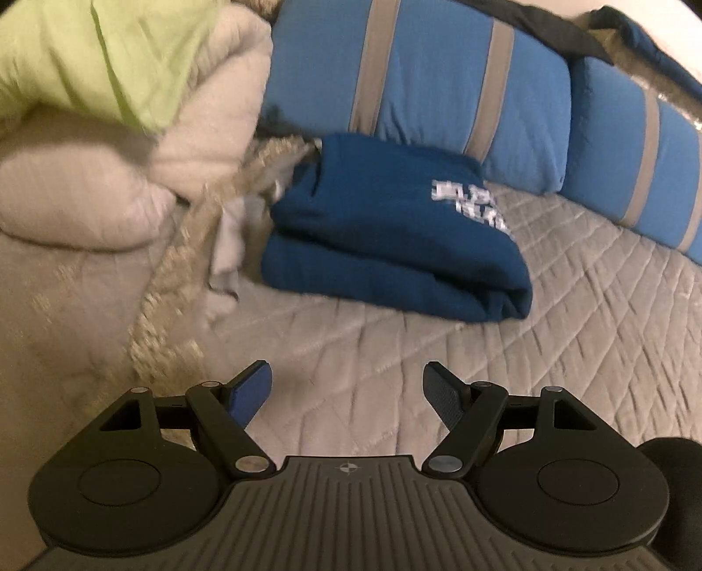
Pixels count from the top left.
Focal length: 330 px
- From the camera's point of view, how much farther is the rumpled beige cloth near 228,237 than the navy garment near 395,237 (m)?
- approximately 0.041 metres
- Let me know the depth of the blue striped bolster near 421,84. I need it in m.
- approximately 0.404 metres
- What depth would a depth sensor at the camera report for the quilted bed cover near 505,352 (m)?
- approximately 0.244 metres
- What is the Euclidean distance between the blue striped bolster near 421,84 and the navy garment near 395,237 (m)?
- approximately 0.324 metres
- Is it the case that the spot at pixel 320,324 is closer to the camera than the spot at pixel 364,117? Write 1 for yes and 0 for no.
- 1
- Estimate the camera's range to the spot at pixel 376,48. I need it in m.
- approximately 0.380 metres
